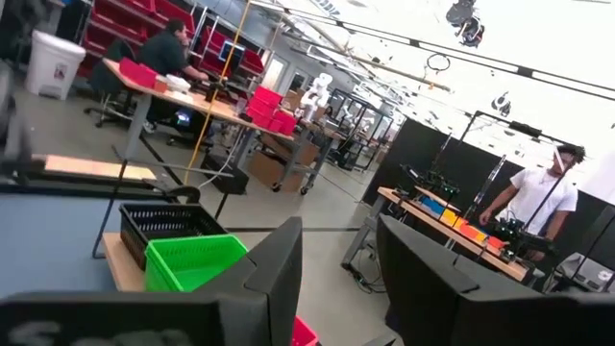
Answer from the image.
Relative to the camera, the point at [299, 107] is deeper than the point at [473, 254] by 1.2 m.
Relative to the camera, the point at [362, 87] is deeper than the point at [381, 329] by 2.9 m.
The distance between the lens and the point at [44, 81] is 2.9 m.
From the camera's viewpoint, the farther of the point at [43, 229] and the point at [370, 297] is the point at [370, 297].
